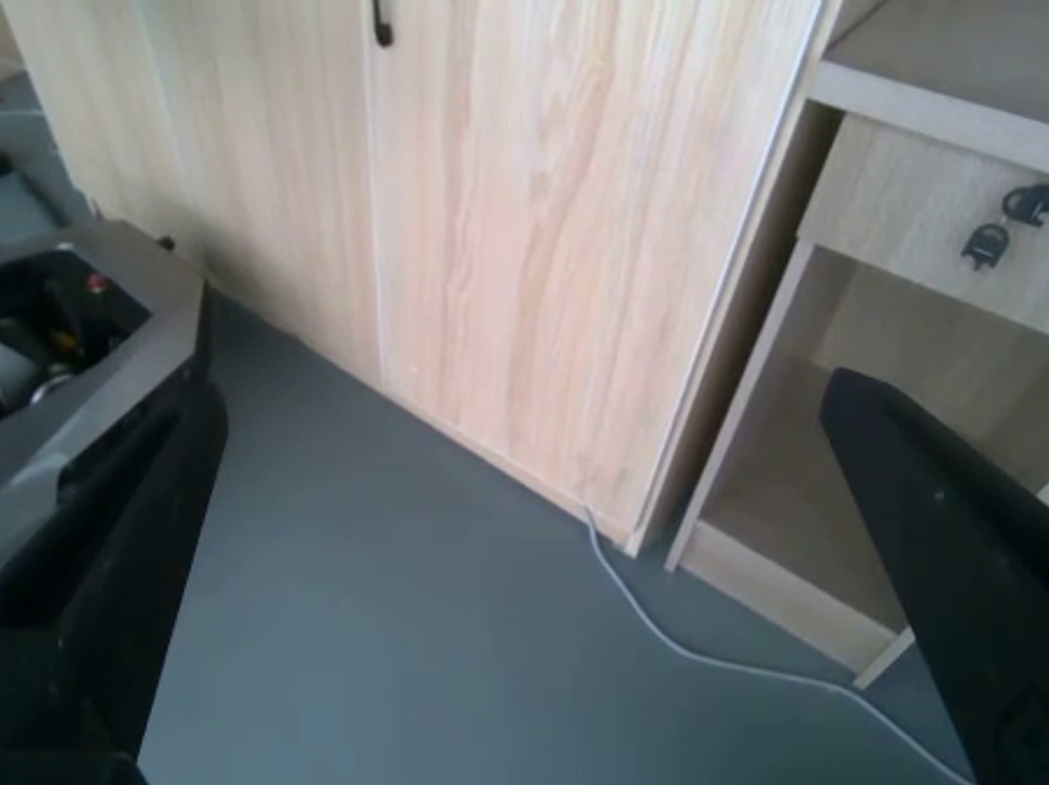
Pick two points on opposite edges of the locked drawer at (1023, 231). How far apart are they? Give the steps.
Physical span ≈ 10.0 cm
Endpoints: (994, 311), (1044, 178)
Apparent span = sqrt((1044 - 994)^2 + (311 - 178)^2) = 142 px
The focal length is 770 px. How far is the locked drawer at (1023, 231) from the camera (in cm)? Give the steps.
Depth = focal length * physical span / apparent span = 770 * 10.0 / 142 = 54.2 cm
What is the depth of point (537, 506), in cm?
106.6
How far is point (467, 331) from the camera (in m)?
0.93
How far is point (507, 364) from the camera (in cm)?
91.5
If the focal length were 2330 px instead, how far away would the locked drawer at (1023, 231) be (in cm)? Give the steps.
Depth = focal length * physical span / apparent span = 2330 * 10.0 / 142 = 164.1 cm
